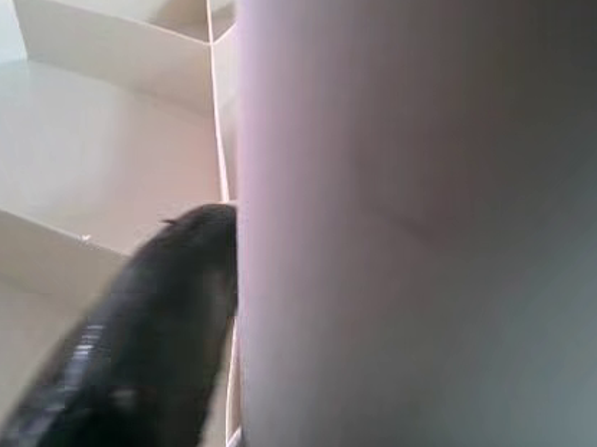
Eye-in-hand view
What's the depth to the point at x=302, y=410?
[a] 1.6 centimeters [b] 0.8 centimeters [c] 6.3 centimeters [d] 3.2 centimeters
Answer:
c
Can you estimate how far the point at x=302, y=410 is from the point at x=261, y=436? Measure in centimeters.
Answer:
1.1 centimeters.
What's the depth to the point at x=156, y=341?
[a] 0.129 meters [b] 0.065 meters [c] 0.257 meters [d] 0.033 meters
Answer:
b
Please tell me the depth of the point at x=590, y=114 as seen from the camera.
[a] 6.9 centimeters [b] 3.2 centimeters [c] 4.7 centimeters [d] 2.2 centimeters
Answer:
c
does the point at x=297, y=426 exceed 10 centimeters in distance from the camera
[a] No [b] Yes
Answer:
a
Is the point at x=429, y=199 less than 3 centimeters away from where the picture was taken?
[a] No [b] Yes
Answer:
a
